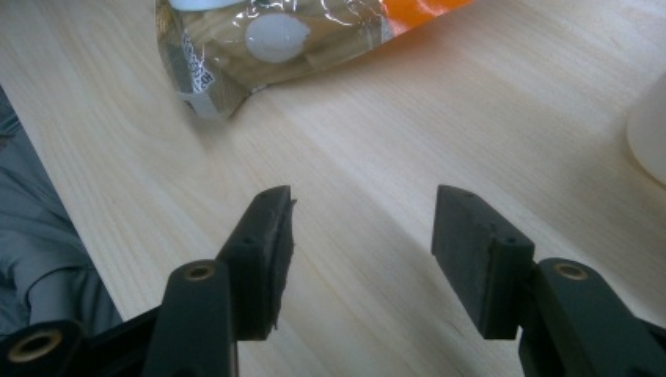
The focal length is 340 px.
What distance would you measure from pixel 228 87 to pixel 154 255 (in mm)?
83

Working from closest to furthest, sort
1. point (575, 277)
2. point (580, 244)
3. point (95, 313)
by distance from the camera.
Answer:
point (575, 277), point (580, 244), point (95, 313)

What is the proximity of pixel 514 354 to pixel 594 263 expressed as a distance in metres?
0.042

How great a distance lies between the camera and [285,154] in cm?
15.6

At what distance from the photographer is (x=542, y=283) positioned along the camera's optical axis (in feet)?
0.210

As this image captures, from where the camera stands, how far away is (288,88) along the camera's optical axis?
0.171 metres

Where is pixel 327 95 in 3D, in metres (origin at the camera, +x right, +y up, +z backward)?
(-0.002, 0.045, -0.165)

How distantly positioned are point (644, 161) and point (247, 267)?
0.138 m

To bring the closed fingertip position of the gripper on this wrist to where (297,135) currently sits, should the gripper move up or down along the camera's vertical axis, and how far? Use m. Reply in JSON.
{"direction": "up", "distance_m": 0.031}

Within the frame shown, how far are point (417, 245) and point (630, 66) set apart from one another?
0.120m

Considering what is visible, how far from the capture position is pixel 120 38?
0.685ft

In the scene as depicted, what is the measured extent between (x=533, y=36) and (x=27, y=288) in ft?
0.952

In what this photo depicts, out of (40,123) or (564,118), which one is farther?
(40,123)

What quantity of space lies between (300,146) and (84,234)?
0.108 metres

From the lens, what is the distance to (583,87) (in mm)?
144

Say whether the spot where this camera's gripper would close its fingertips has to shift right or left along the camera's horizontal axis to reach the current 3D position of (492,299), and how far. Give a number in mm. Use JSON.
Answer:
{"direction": "right", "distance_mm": 25}

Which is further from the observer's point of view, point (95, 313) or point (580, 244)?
point (95, 313)

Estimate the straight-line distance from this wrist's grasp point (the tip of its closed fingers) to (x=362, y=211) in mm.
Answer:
26

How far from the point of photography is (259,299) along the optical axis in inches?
2.80

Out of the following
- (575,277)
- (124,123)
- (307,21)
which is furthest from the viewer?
(124,123)

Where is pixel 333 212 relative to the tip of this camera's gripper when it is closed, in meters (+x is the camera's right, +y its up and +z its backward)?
(-0.008, -0.004, -0.028)

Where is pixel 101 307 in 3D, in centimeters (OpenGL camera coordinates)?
(-13.8, -7.1, -20.3)

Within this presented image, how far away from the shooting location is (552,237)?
4.81 inches

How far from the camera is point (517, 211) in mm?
128

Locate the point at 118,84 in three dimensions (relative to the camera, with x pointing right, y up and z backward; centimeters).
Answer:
(-12.1, 5.9, -19.3)

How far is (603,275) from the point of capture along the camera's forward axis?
11.4 cm

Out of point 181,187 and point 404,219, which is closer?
point 404,219
